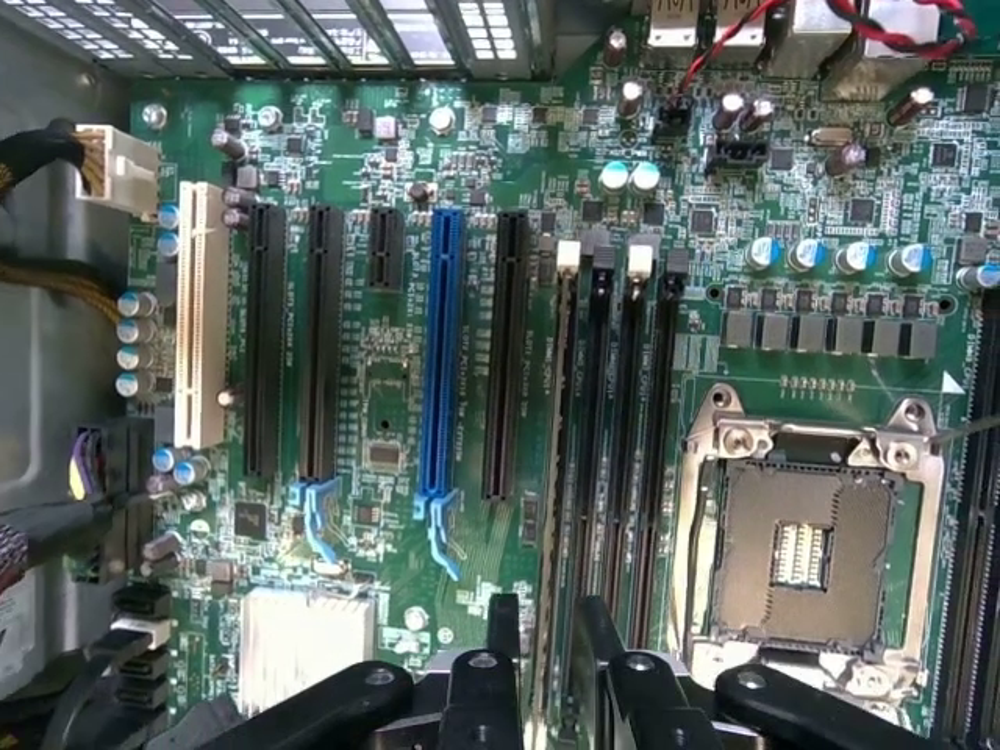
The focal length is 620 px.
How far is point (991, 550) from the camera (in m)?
0.183
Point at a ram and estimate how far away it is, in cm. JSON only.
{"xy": [561, 455], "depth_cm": 19.7}
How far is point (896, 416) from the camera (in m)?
0.184
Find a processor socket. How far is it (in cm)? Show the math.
Pixel: (797, 547)
Edges: (673, 534), (936, 557)
Apparent span = √((936 − 673)² + (557 − 534)²) = 264 px
Actual span ≈ 7.9 cm
Depth = focal length × actual span / apparent span = 620 × 7.9 / 264 = 18.6 cm
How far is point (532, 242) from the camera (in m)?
0.196
